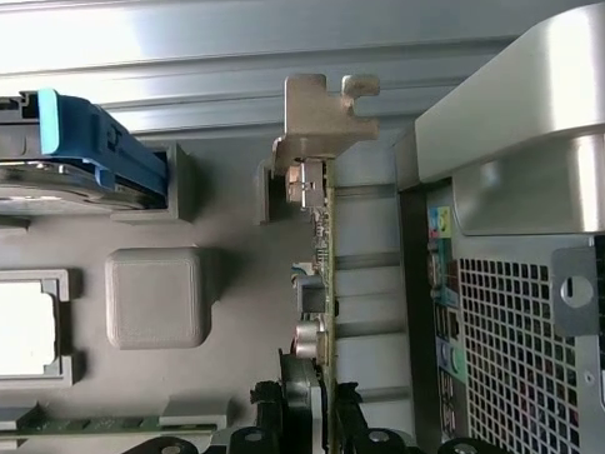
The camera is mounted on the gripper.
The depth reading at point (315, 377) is 15 centimeters.
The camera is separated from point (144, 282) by 14 centimeters.
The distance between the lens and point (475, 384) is 22 centimeters.
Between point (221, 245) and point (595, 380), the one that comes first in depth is point (595, 380).
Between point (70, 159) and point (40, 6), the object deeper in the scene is point (40, 6).
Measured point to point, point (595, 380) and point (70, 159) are 16 centimeters apart.
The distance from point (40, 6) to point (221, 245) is 17 centimeters.
